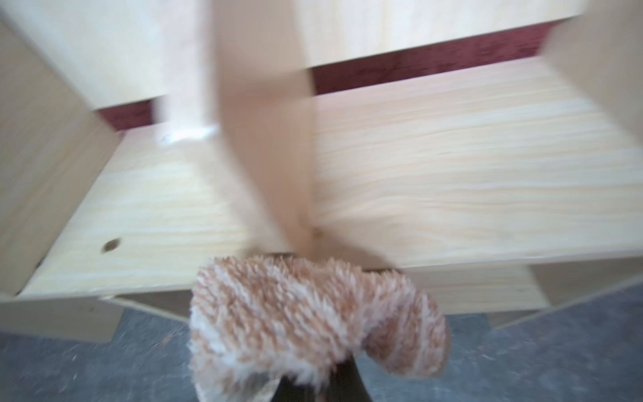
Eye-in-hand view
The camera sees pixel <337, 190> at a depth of 0.143 m.
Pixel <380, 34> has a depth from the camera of 0.157 m.
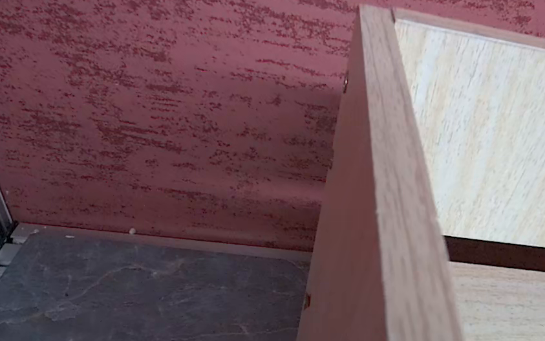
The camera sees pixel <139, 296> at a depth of 0.486 m.
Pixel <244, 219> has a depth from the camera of 0.548 m.
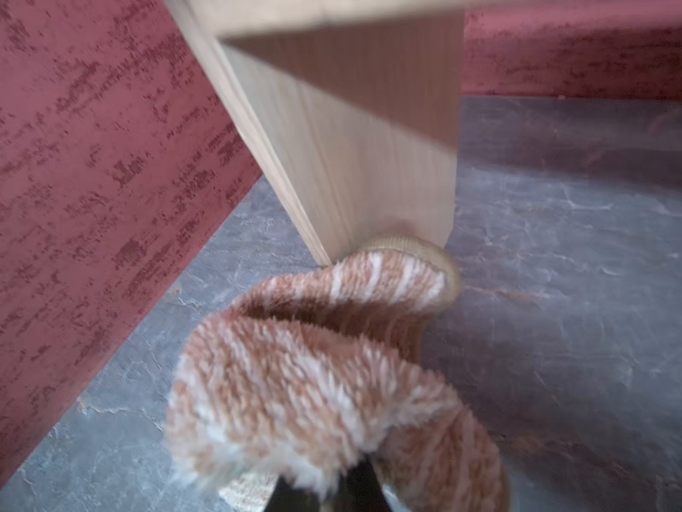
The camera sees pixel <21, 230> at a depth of 0.288 m.
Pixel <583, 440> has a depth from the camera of 0.190 m.
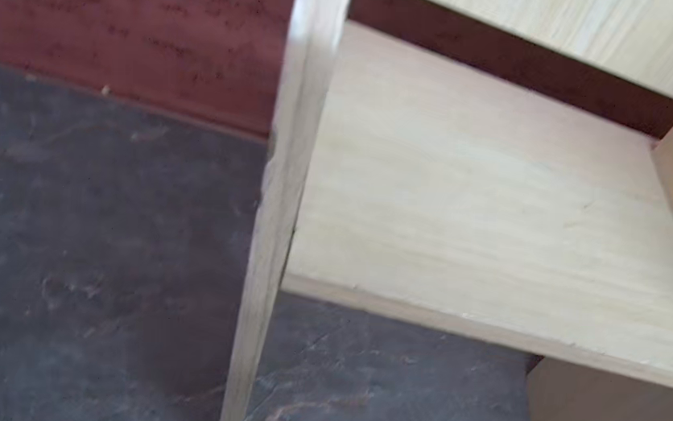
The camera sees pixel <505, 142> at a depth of 0.252 m.
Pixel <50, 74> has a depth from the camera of 0.604 m.
